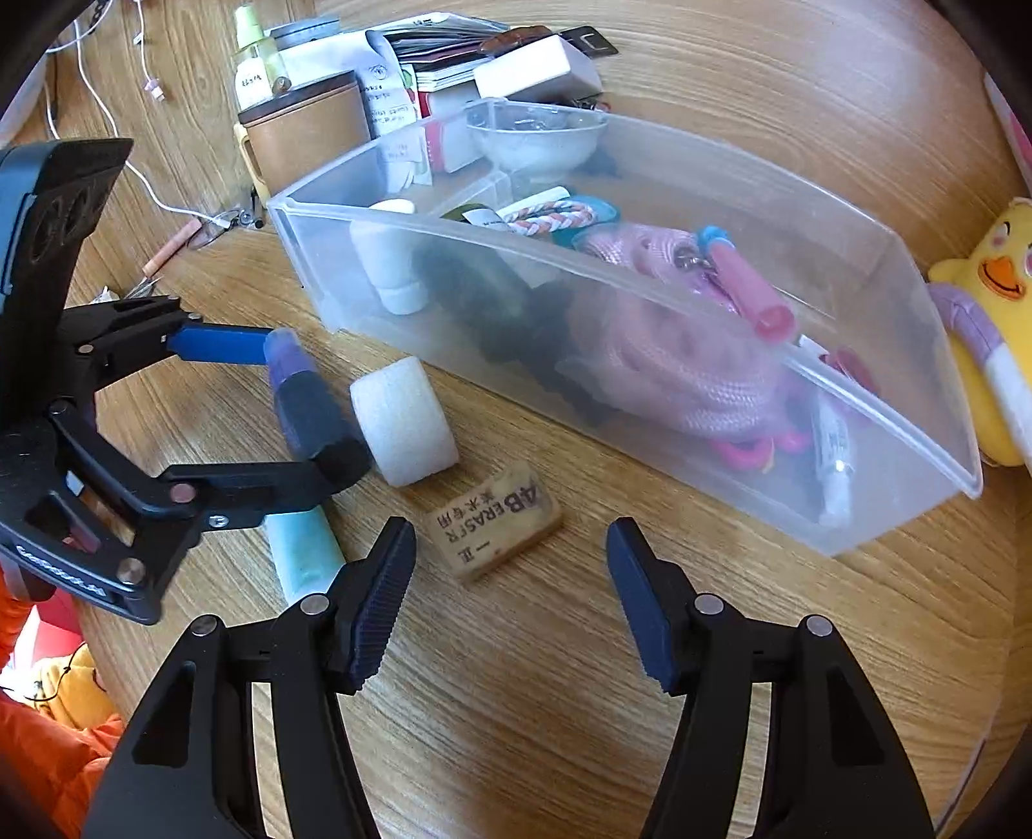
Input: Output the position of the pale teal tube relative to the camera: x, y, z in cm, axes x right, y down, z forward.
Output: (-6.5, 4.0, 11.1)
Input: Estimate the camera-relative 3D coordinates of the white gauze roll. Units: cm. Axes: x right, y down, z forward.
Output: (-3.0, -0.2, 11.4)
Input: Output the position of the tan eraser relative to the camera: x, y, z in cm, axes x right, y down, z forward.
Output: (-0.3, 2.7, 11.9)
